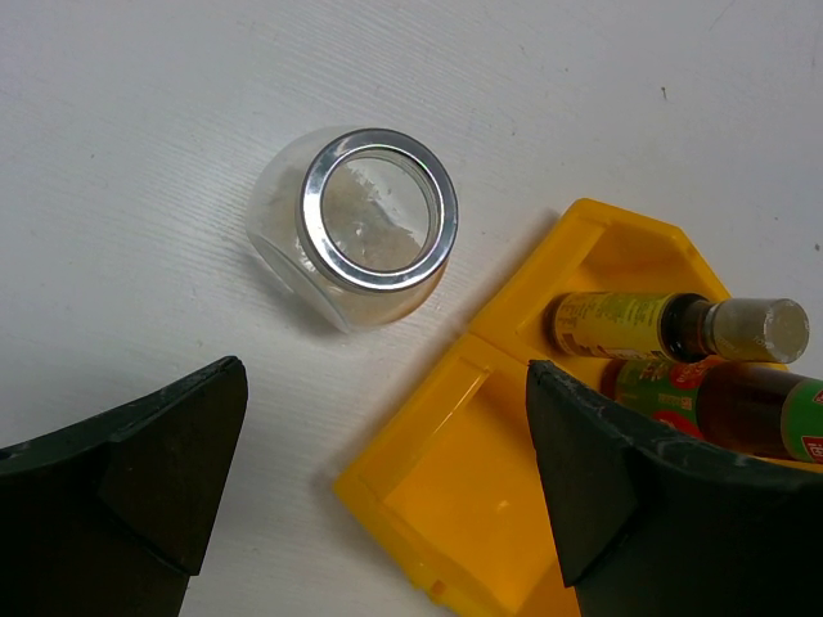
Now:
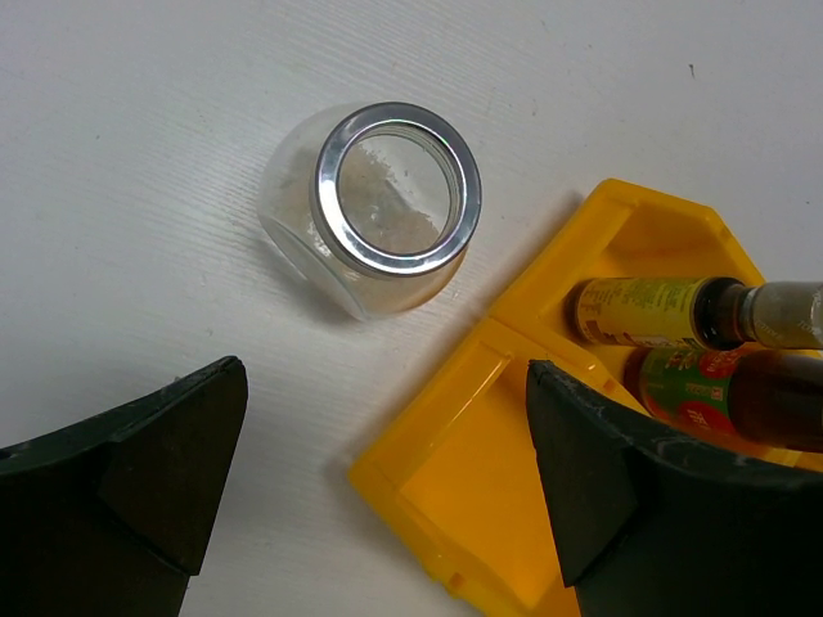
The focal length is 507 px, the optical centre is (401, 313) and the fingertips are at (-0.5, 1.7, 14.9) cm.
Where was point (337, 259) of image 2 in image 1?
[321, 274]
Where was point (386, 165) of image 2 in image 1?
[371, 183]
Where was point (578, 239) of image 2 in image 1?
[553, 256]
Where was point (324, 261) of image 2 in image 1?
[309, 276]
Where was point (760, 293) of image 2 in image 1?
[720, 309]
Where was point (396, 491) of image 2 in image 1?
[380, 502]
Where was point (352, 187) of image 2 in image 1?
[338, 204]
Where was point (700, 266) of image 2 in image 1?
[670, 282]
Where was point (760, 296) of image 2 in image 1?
[720, 312]
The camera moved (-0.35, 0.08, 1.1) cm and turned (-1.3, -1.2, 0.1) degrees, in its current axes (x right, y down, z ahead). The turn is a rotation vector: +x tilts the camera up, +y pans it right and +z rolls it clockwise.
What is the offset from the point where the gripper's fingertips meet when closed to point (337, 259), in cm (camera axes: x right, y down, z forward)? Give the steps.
Match in image 1: (321, 274)
Lens distortion: small
Without the rotation = (321, 274) rotated by (1.3, 1.2, -0.1) degrees = (332, 263)
Parallax in x = 332 - 337 = -5 px, too small to triangulate
Estimated depth ≈ 20.3 cm
Right of the camera = (x - centre x) · depth / focal length = (337 - 401) · 20.3 / 507 = -2.6 cm
Down from the camera = (y - centre y) · depth / focal length = (259 - 313) · 20.3 / 507 = -2.2 cm
From the fingertips = (right, down, depth) - fingertips = (-2.6, -2.2, 20.3) - (-0.5, 1.7, 14.9) = (-2.1, -3.9, 5.4) cm
Would closing now pinch that exact spot? no
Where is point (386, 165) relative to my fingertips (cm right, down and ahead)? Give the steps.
Match in image 1: (371, 183)
Lens distortion: small
Without the rotation = (371, 183) rotated by (1.3, 1.2, -0.1) degrees = (381, 171)
Parallax in y = 171 - 165 = 6 px, too small to triangulate
Estimated depth ≈ 19.7 cm
Right of the camera = (x - centre x) · depth / focal length = (386 - 401) · 19.7 / 507 = -0.6 cm
Down from the camera = (y - centre y) · depth / focal length = (165 - 313) · 19.7 / 507 = -5.8 cm
From the fingertips = (right, down, depth) - fingertips = (-0.6, -5.8, 19.7) - (-0.5, 1.7, 14.9) = (-0.1, -7.5, 4.8) cm
Would closing now pinch that exact spot? no
